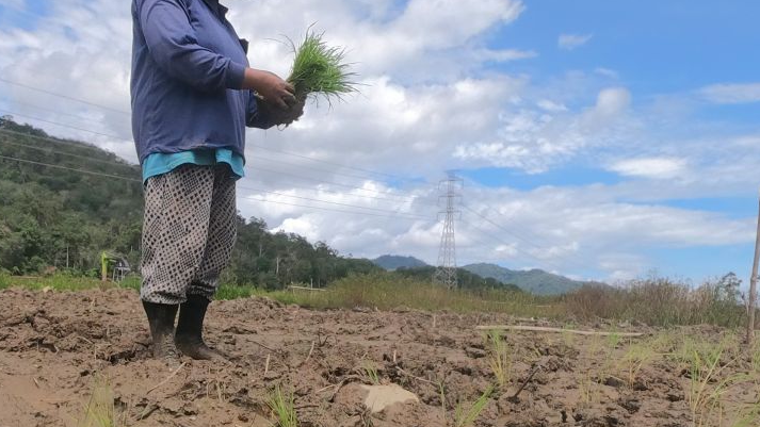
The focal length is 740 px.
Compute the norm of the vector from the blue long-sleeve jacket at (187, 68) to the teal cloth at waist at (191, 158). Tell me briefly.
Answer: It's about 0.30 m.
What depth would a depth sensor at the camera report for the blue long-sleeve jacket? Tell me briefly.
Answer: Approximately 2.45 m.
